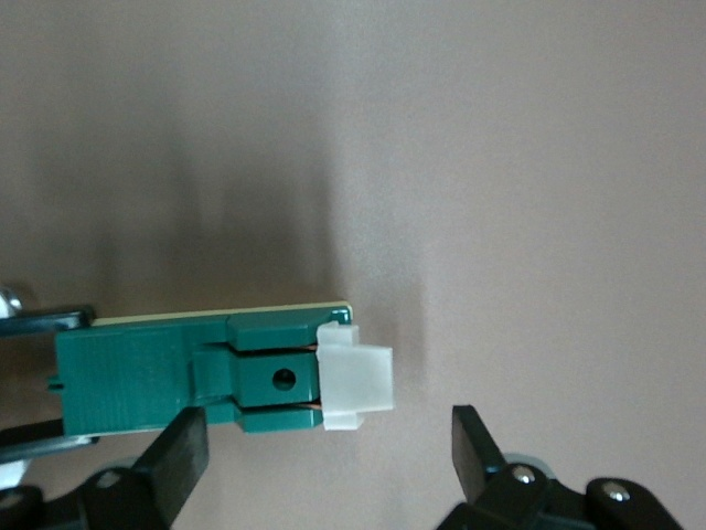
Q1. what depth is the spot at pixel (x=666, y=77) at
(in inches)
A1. 8.6 inches

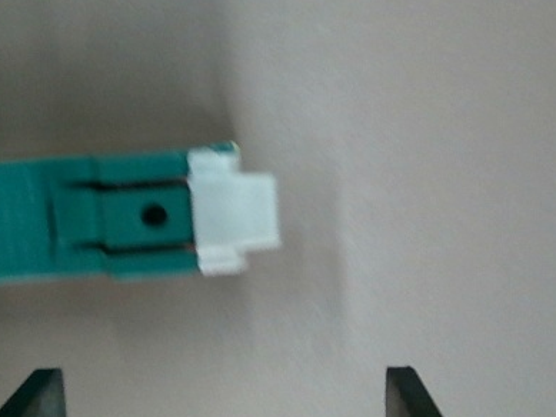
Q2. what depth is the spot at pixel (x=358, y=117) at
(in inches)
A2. 9.1 inches

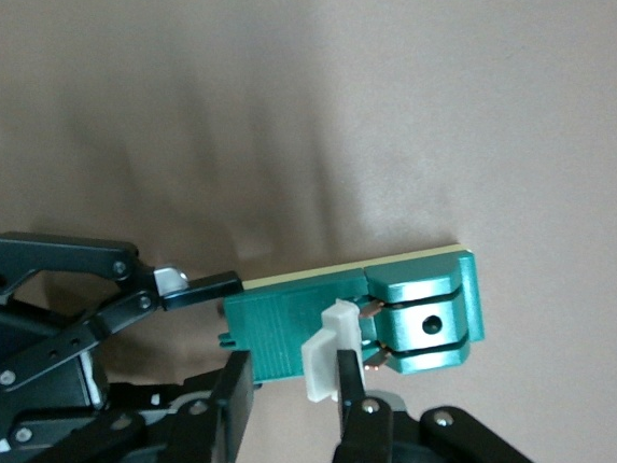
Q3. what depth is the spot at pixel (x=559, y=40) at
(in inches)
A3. 7.7 inches

